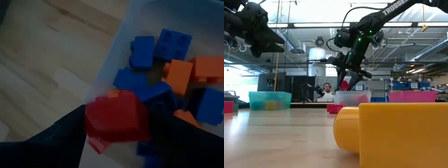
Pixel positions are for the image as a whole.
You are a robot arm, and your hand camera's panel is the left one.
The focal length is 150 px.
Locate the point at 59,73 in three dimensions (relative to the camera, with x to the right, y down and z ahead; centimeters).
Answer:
(-7.2, -1.4, 20.7)

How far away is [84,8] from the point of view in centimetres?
20.7

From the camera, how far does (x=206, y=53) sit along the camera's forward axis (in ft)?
0.562

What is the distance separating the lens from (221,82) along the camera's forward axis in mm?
148

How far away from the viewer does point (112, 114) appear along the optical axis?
0.085m

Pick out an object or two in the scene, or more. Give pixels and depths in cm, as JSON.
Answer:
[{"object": "red block", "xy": [116, 115], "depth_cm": 8.4}]

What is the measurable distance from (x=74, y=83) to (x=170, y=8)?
0.151 m

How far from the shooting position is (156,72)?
178mm

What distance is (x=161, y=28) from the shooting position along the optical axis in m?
0.186

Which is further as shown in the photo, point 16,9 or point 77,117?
point 16,9

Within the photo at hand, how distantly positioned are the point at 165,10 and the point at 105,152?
0.189 metres

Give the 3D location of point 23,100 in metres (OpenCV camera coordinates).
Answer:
(-0.130, 0.023, 0.214)

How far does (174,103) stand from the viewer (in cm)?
13.2

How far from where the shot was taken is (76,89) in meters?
0.201

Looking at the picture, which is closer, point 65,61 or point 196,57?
point 196,57

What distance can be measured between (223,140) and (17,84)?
24.2 cm

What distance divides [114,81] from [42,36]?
135 mm

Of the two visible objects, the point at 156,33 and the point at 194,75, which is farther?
the point at 156,33
